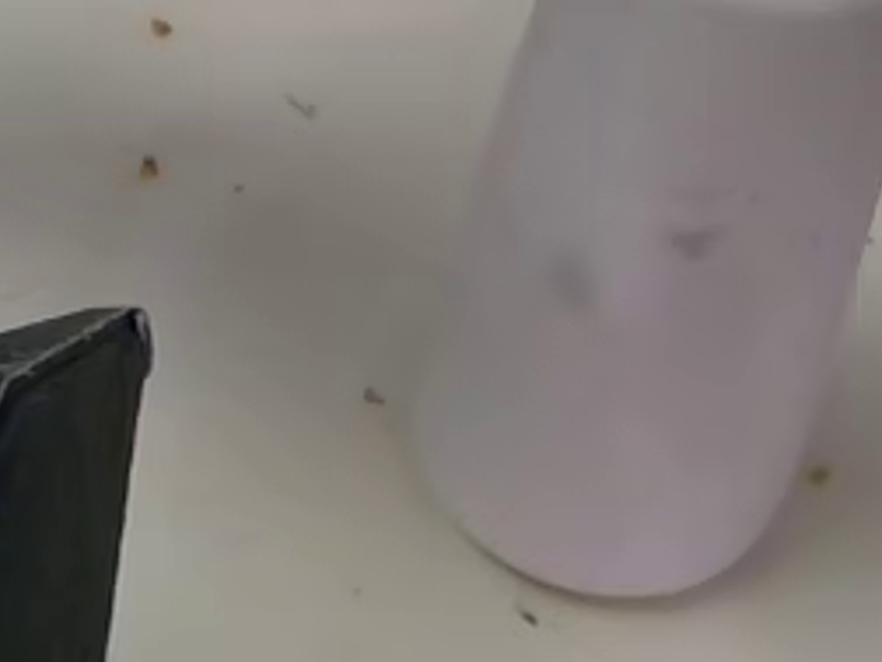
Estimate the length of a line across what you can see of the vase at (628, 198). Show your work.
Real size ≈ 6.6 cm
Edge pixels: (488, 155), (856, 269)
Size in the image = √((856 − 488)² + (269 − 155)²) = 385 px
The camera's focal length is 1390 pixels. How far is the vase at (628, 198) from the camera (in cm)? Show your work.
Depth = focal length × real size ÷ size in the image = 1390 × 6.6 ÷ 385 = 23.8 cm
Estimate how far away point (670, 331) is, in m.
0.227
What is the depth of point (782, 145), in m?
0.207
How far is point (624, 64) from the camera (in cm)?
20.3
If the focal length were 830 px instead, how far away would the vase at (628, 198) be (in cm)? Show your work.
Depth = focal length × real size ÷ size in the image = 830 × 6.6 ÷ 385 = 14.2 cm
